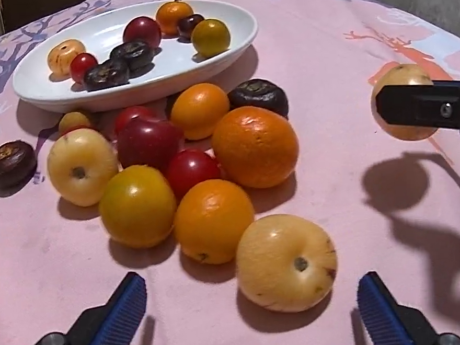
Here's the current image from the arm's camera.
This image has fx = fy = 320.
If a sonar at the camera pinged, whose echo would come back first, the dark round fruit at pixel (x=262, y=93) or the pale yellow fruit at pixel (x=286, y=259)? The pale yellow fruit
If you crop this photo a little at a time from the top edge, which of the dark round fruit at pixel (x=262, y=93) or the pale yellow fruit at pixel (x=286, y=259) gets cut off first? The dark round fruit
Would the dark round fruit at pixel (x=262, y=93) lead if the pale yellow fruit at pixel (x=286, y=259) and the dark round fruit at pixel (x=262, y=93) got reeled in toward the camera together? No
